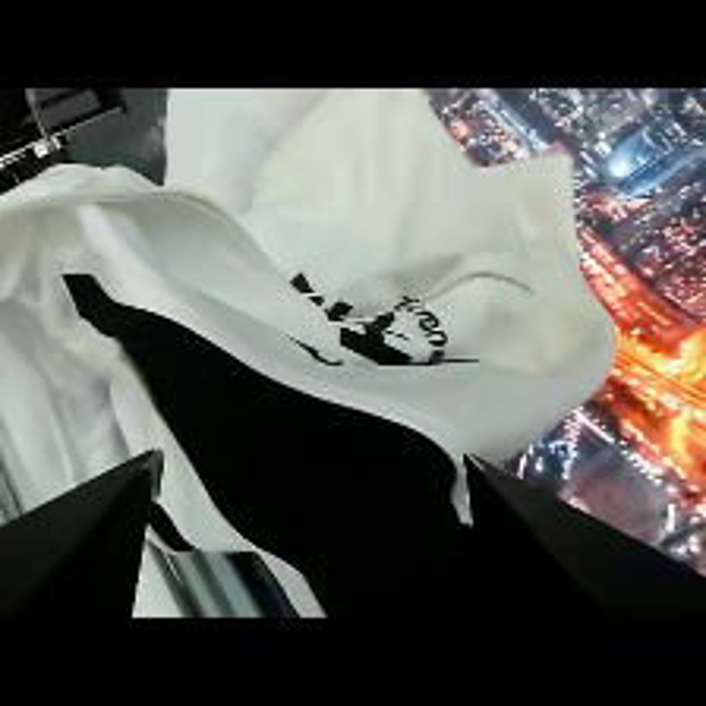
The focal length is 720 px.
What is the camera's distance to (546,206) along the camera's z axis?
0.492 m

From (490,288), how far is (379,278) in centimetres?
8.4

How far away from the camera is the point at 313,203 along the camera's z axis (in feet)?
1.826

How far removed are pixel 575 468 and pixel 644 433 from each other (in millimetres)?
44

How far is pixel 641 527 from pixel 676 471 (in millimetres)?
38

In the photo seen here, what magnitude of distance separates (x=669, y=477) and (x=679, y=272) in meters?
0.130

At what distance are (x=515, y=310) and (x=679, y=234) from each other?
118 mm

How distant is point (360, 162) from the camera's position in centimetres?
55.5

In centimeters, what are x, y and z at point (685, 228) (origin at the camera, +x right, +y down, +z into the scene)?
(23.9, -10.3, 45.8)

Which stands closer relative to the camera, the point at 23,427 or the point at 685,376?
the point at 685,376

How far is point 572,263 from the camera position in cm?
46.9

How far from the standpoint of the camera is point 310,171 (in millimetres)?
568

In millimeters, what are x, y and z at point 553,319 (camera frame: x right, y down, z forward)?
(151, -44, 442)

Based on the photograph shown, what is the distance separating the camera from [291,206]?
562mm

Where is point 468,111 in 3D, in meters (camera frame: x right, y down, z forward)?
(0.120, -0.209, 0.539)

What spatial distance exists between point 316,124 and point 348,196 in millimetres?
78

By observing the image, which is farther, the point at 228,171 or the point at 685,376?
the point at 228,171

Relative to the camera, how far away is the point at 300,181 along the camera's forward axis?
22.34 inches

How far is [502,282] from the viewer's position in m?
0.459

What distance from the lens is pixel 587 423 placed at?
1.442 feet
